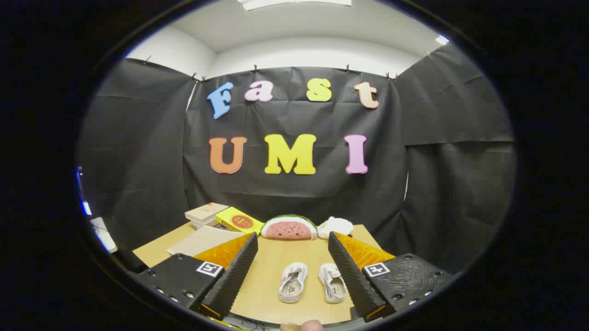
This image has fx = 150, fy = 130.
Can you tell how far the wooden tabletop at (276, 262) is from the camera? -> About 502 millimetres.
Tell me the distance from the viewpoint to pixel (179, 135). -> I'd say 944 millimetres.
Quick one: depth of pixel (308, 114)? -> Somewhere near 1013 millimetres.
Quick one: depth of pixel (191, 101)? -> Pixel (191, 101) sits about 1018 millimetres away.
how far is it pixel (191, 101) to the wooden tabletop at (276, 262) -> They're about 1632 millimetres apart.
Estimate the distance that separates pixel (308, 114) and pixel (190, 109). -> I get 1119 millimetres.
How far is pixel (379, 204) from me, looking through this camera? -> It's about 1003 millimetres away.
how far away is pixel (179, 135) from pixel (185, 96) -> Estimated: 455 millimetres.
